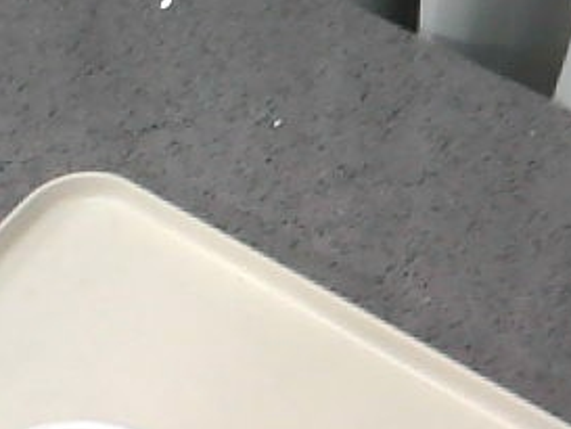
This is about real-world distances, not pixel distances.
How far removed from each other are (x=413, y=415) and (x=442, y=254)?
83mm

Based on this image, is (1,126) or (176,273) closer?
(176,273)

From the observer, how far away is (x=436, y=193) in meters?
0.491

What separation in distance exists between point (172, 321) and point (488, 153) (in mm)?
174

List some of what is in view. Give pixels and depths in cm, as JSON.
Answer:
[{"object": "plate", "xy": [331, 354], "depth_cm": 44.0}]

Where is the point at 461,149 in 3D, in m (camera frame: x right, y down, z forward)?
(0.086, -0.032, 0.505)

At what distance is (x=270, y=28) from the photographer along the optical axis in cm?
55.9

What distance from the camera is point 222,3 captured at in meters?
0.571

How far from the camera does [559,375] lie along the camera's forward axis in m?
0.432

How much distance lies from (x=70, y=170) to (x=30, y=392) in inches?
4.69

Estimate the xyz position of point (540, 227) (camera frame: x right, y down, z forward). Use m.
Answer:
(0.119, 0.006, 0.477)

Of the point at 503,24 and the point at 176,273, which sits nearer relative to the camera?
the point at 176,273

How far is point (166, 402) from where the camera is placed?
433 mm

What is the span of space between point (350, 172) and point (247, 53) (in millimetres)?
95

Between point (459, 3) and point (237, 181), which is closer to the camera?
point (237, 181)

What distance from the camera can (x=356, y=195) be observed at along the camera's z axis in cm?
49.2

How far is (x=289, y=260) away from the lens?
47.3 cm

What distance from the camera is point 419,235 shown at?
0.477m
